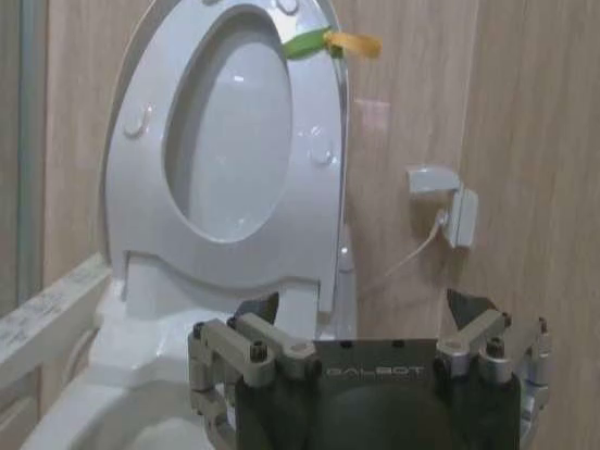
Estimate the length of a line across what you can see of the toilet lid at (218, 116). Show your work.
Physical span ≈ 38.1 cm
Opposite edges: (113, 104), (343, 132)
Span in pixels = √((343 - 113)² + (132 - 104)²) = 232 px
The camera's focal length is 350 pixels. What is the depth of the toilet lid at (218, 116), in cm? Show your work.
Distance = focal length × physical span / span in pixels = 350 × 38.1 / 232 = 57.5 cm
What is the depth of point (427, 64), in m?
0.90
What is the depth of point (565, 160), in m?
0.47
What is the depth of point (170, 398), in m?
0.52
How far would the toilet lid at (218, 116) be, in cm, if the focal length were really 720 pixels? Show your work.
Distance = focal length × physical span / span in pixels = 720 × 38.1 / 232 = 118.2 cm
